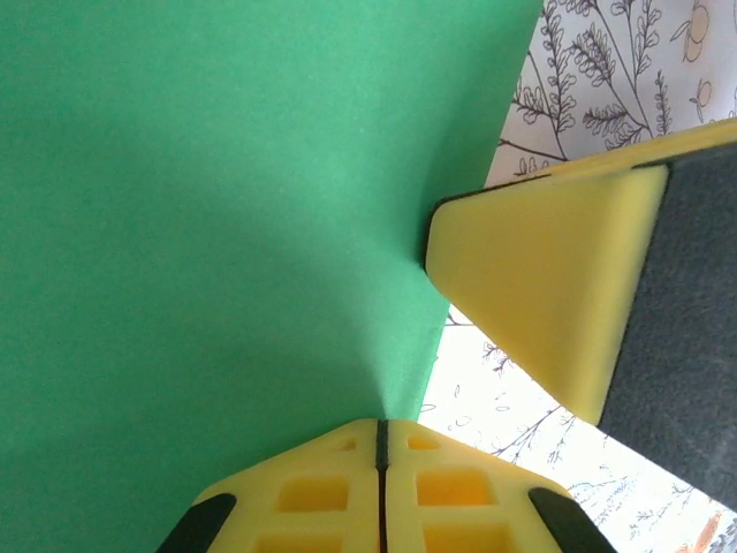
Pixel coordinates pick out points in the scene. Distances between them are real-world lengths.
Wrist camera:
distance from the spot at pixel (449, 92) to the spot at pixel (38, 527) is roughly 9.3 cm
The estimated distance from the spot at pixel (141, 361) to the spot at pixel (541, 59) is 9.3 cm.
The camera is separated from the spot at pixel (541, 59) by 9.2 cm.
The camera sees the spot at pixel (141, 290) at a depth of 6.1 cm.
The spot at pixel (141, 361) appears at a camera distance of 6.3 cm.
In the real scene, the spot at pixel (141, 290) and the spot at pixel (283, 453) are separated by 3.6 cm, point to point.
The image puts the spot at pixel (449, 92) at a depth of 8.0 cm.
